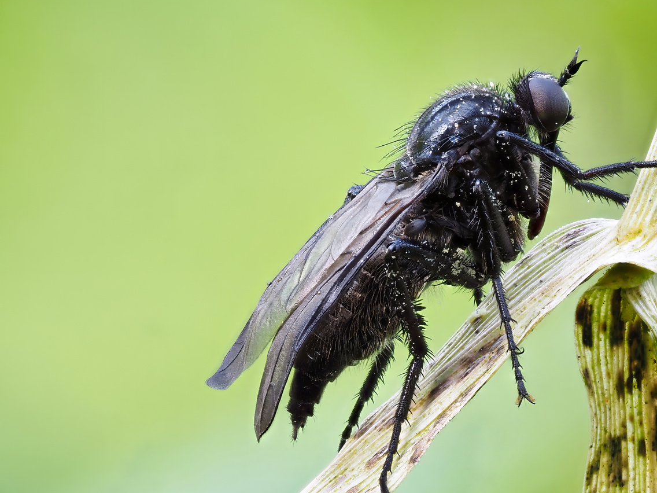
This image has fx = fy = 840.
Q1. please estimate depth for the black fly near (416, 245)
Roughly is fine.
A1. approximately 2cm

